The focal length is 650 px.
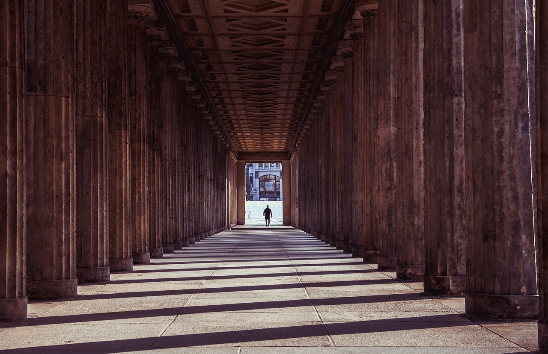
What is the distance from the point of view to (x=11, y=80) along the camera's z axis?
8289 mm

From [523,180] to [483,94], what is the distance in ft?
3.82

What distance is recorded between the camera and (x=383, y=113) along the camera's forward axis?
1641 centimetres

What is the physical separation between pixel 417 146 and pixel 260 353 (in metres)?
7.81

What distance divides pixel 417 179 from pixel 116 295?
606cm

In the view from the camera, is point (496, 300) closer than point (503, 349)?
No

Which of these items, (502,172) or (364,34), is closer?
(502,172)

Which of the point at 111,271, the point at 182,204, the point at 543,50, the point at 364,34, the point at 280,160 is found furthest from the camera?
the point at 280,160

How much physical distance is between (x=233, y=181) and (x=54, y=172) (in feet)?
178

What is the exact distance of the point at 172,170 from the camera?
2597cm

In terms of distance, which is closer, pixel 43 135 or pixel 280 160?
pixel 43 135

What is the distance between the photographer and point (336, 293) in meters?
10.6

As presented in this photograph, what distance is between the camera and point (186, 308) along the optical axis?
355 inches

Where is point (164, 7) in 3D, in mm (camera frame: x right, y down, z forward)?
(-3504, -5438, 20797)

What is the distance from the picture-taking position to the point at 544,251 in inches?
230

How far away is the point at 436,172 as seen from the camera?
33.3ft

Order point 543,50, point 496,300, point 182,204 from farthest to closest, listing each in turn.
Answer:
point 182,204 → point 496,300 → point 543,50

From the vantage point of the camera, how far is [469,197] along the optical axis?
30.5 feet

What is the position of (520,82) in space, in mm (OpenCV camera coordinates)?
(3000, -1150, 7906)

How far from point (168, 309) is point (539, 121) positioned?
213 inches

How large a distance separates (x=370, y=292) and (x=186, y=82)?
794 inches

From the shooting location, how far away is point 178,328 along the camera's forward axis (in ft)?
23.8

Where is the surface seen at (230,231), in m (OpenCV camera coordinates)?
(-3.37, 4.27, 50.84)
